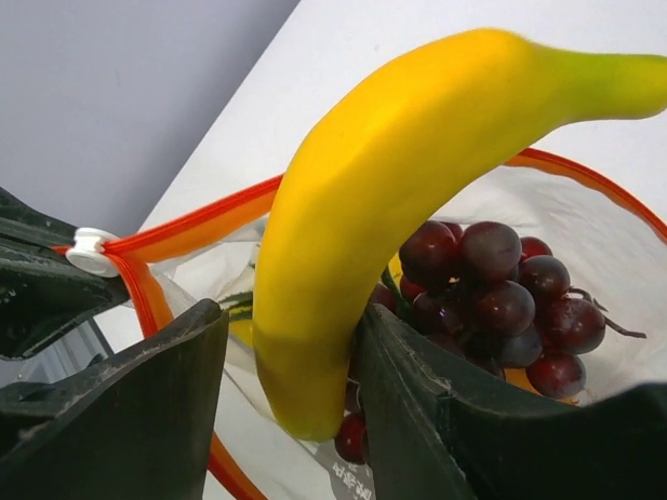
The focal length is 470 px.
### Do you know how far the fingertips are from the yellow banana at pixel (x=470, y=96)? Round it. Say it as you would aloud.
Nine centimetres.

